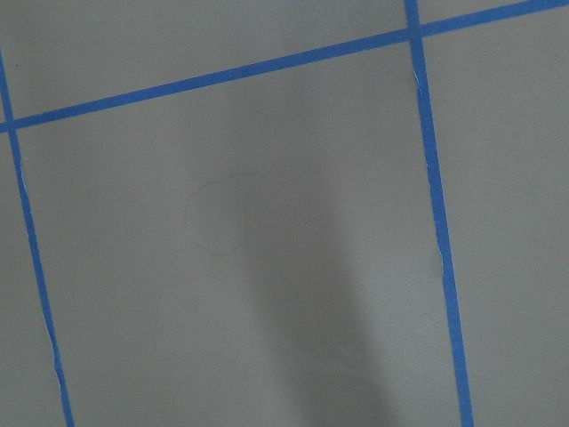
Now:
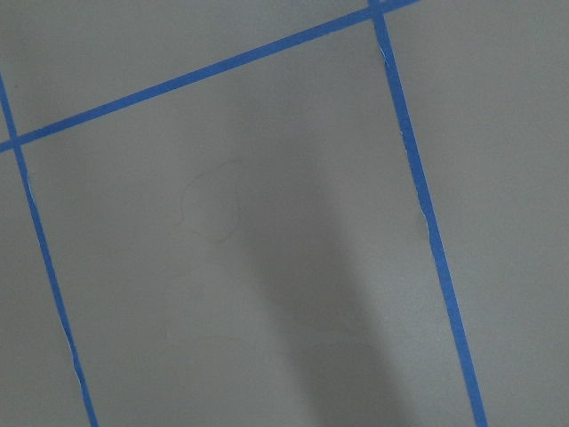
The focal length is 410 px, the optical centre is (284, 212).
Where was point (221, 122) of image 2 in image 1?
[236, 131]
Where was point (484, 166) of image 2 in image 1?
[509, 210]
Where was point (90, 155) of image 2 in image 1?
[91, 149]
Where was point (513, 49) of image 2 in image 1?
[554, 92]
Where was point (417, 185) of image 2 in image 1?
[436, 221]
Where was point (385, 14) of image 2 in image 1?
[424, 38]
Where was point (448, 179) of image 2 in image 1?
[470, 219]
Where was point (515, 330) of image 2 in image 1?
[519, 379]
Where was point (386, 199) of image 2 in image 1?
[402, 232]
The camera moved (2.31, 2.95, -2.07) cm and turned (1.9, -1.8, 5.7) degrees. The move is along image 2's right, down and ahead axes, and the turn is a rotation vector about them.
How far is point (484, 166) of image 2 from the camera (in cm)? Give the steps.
In image 1: (509, 210)
Lens distortion: small
With the camera's turn undone = (509, 210) rotated by (-1.9, 1.8, -5.7) degrees = (525, 200)
Parallax in x = 525 − 484 = 41 px
Pixels from centre = 525 − 284 = 241 px
Depth = (focal length × move right − pixels from centre × move ahead) ÷ parallax = (410 × 2.31 − 241 × (-2.07)) ÷ 41 = (947.1 − (-498.87)) ÷ 41 = 1445.97 ÷ 41 = 35.3 cm
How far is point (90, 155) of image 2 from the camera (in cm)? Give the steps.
In image 1: (91, 149)
Lens distortion: small
With the camera's turn undone = (91, 149) rotated by (-1.9, 1.8, -5.7) degrees = (103, 182)
Parallax in y = 182 − 155 = 27 px
Pixels from centre = 182 − 212 = -30 px
Depth = (focal length × move down − pixels from centre × move ahead) ÷ parallax = (410 × 2.95 − (-30) × (-2.07)) ÷ 27 = (1209.5 − 62.1) ÷ 27 = 1147.4 ÷ 27 = 42.5 cm
